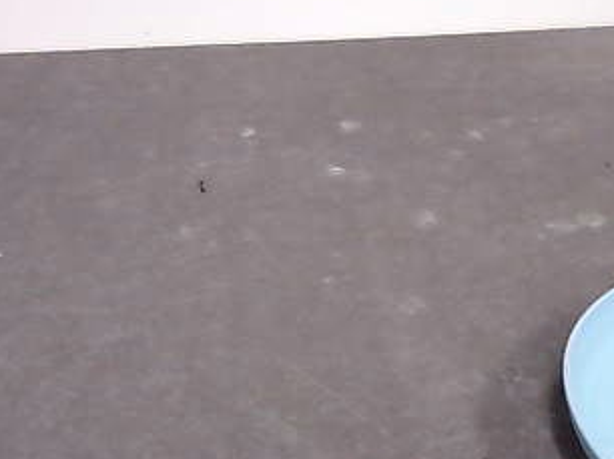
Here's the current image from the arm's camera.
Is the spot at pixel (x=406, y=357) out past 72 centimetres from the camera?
No.

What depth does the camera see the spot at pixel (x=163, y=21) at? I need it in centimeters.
Looks like 76.7 centimetres.

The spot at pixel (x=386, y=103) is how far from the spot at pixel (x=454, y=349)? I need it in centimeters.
I'd say 30.8 centimetres.

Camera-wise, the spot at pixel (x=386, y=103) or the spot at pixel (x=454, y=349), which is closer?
The spot at pixel (x=454, y=349) is in front.

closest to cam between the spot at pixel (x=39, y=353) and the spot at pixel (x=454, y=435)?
Closer: the spot at pixel (x=454, y=435)

